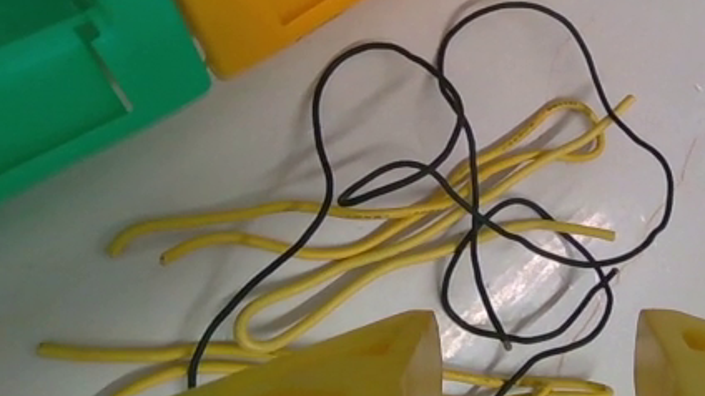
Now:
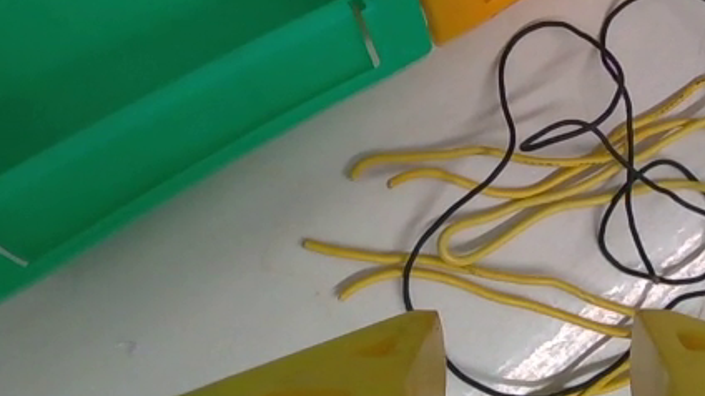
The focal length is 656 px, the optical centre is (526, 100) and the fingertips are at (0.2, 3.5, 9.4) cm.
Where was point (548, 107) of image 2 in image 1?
[375, 147]
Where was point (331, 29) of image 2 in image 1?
[44, 66]
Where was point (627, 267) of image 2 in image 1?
[476, 327]
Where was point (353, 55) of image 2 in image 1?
[92, 98]
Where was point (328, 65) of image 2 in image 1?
[53, 113]
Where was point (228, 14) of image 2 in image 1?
out of view
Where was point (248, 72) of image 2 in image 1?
out of view
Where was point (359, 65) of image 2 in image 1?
[105, 111]
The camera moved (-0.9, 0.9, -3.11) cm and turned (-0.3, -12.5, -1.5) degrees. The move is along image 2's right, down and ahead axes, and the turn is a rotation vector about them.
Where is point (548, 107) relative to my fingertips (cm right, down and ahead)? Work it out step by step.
Match in image 1: (375, 147)
Lens distortion: small
Corrected for the turn = (375, 147) rotated by (0.3, 12.5, 1.5) degrees = (520, 140)
Parallax in y = 140 − 107 = 33 px
Pixels from centre = 140 − 100 = 40 px
Depth = (focal length × move down − pixels from centre × move ahead) ÷ parallax = (656 × 0.9 − 40 × (-3.11)) ÷ 33 = (590.4 − (-124.4)) ÷ 33 = 714.8 ÷ 33 = 21.7 cm
Right of the camera = (x − centre x) × depth ÷ focal length = (548 − 526) × 21.7 ÷ 656 = 0.7 cm
Down from the camera = (y − centre y) × depth ÷ focal length = (107 − 100) × 21.7 ÷ 656 = 0.2 cm
Offset = (right, down, depth) − fingertips = (0.7, 0.2, 21.7) − (0.2, 3.5, 9.4) = (0.5, -3.3, 12.3) cm
If I closed now, would that point be between the fingertips? no
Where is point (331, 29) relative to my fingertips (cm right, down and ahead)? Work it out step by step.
Match in image 1: (44, 66)
Lens distortion: small
Corrected for the turn = (44, 66) rotated by (0.3, 12.5, 1.5) degrees = (237, 57)
Parallax in x = 237 − 331 = -94 px
Pixels from centre = 237 − 526 = -289 px
Depth = (focal length × move right − pixels from centre × move ahead) ÷ parallax = (656 × (-0.9) − (-289) × (-3.11)) ÷ (-94) = (-590.4 − 898.79) ÷ (-94) = -1489.19 ÷ (-94) = 15.8 cm
Right of the camera = (x − centre x) × depth ÷ focal length = (331 − 526) × 15.8 ÷ 656 = -4.7 cm
Down from the camera = (y − centre y) × depth ÷ focal length = (29 − 100) × 15.8 ÷ 656 = -1.7 cm
Offset = (right, down, depth) − fingertips = (-4.7, -1.7, 15.8) − (0.2, 3.5, 9.4) = (-4.9, -5.2, 6.4) cm
If I closed now, would that point be between the fingertips? no
